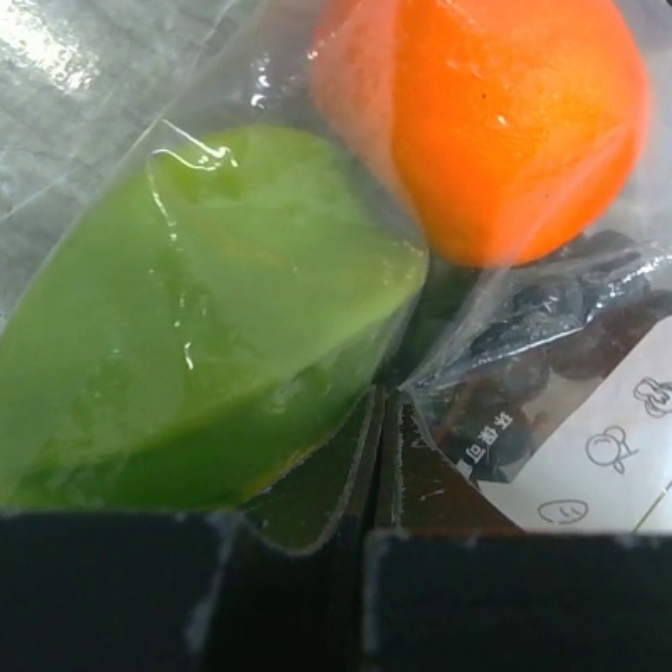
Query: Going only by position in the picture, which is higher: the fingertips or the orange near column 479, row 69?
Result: the orange near column 479, row 69
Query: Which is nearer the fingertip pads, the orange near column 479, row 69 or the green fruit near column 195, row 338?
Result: green fruit
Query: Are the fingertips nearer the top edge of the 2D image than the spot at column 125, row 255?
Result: no
